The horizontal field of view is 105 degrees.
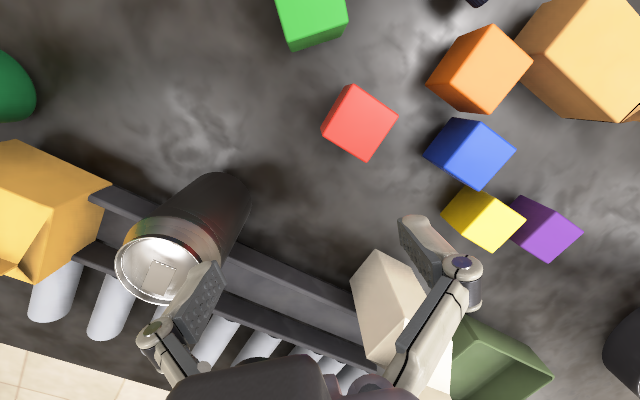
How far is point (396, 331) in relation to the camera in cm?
19.9

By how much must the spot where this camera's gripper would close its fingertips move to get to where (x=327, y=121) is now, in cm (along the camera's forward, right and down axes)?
(7.2, 1.2, -8.9)

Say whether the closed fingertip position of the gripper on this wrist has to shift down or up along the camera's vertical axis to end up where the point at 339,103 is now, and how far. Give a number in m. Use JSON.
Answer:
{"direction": "up", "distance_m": 0.099}

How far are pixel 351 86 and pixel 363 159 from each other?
55 mm

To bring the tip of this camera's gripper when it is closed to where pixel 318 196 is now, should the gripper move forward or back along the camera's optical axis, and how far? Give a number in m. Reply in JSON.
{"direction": "forward", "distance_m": 0.131}

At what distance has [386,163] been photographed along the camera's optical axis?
0.810ft

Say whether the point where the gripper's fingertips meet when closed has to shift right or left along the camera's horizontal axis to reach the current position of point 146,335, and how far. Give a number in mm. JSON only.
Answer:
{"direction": "left", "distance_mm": 55}

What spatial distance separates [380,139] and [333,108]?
0.05 meters

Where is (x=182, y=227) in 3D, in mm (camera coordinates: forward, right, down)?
(145, -81, 16)

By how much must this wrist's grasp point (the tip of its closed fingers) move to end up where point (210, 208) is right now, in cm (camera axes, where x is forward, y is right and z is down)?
(4.5, -7.0, -2.0)

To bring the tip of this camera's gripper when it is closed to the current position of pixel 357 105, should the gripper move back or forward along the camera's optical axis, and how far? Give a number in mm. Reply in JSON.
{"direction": "forward", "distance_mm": 56}

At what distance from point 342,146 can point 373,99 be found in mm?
41

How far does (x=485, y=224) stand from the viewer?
22.8 cm

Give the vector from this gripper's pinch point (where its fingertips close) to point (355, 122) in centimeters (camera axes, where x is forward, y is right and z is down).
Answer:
(6.1, 3.3, -8.5)

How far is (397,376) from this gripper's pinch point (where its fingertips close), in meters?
0.07

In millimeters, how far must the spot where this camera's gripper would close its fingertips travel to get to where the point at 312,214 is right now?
140

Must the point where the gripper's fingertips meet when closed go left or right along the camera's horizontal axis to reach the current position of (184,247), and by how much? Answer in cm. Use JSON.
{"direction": "left", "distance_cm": 7.0}

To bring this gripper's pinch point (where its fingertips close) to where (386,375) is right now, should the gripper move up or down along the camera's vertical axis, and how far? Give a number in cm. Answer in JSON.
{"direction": "down", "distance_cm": 1.8}

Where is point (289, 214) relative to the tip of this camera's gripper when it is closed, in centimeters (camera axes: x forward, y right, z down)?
(13.8, -2.7, -1.0)

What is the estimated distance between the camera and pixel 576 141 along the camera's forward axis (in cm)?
24.5
